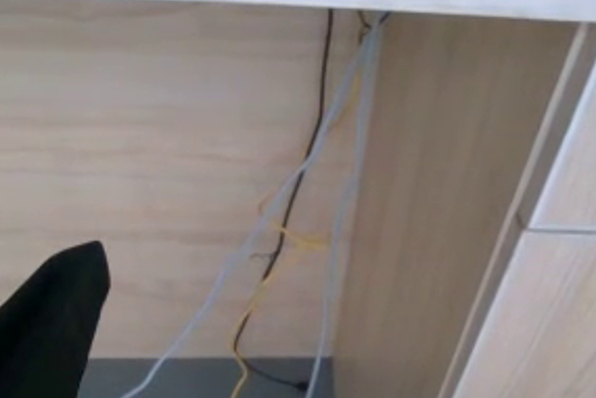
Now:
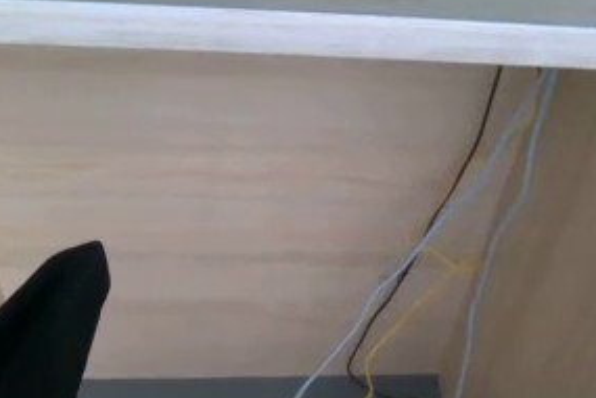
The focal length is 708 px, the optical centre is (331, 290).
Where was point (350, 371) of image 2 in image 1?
[237, 353]
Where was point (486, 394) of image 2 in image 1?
[352, 374]
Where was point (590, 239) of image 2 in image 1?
[399, 210]
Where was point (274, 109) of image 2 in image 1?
[110, 82]
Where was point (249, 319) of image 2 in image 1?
[129, 298]
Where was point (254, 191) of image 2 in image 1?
[106, 166]
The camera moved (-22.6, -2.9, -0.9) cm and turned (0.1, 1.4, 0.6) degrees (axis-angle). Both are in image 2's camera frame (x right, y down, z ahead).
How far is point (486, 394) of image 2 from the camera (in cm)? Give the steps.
In image 1: (352, 374)
Lens distortion: small
Corrected for the turn = (352, 374) rotated by (-0.1, -1.4, -0.6) degrees = (336, 375)
Shift in x = 336 - 486 = -150 px
Pixels from centre = 336 - 331 = 5 px
Depth = (focal length · move right - pixels from centre · move ahead) / shift = (708 · (-22.6) - 5 · (-0.9)) / (-150) = (-16000.8 - (-4.5)) / (-150) = -15996.3 / (-150) = 106.6 cm
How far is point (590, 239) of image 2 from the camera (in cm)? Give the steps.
In image 1: (399, 210)
Lens distortion: small
Corrected for the turn = (399, 210) rotated by (-0.1, -1.4, -0.6) degrees = (381, 211)
Shift in x = 381 - 590 = -209 px
Pixels from centre = 381 - 331 = 50 px
Depth = (focal length · move right - pixels from centre · move ahead) / shift = (708 · (-22.6) - 50 · (-0.9)) / (-209) = (-16000.8 - (-45)) / (-209) = -15955.8 / (-209) = 76.3 cm
